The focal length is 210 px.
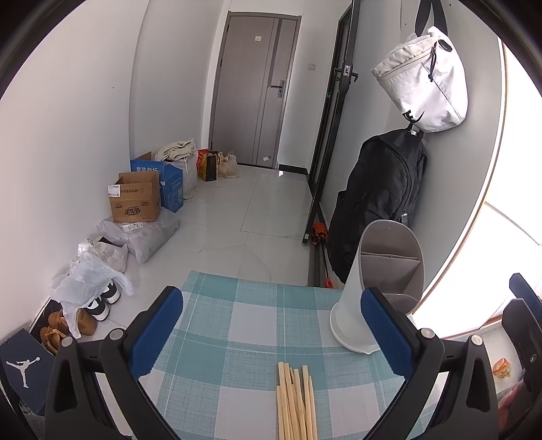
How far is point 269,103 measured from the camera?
80.71 inches

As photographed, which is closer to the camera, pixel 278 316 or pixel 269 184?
pixel 278 316

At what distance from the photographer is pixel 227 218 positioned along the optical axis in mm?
1348

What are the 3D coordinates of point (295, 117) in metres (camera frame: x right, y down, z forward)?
(0.284, -1.284, 2.108)

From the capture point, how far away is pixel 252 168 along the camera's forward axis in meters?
2.358

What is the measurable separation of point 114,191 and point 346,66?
124.3 centimetres

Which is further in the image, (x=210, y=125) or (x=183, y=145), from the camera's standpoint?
(x=210, y=125)

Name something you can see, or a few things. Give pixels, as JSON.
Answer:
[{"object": "dark box", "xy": [24, 369]}]

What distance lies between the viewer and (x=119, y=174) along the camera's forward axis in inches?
36.17

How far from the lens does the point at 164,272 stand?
34.25 inches

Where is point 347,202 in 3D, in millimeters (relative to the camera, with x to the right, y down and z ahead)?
(233, -89, 606)

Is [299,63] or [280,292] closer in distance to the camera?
[280,292]

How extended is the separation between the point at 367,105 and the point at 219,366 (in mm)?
1135

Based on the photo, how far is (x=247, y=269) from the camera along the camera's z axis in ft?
3.234

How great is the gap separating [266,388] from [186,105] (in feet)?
6.889

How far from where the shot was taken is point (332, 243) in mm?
667

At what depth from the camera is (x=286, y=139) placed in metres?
2.270

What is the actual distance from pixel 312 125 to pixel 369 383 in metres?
2.402
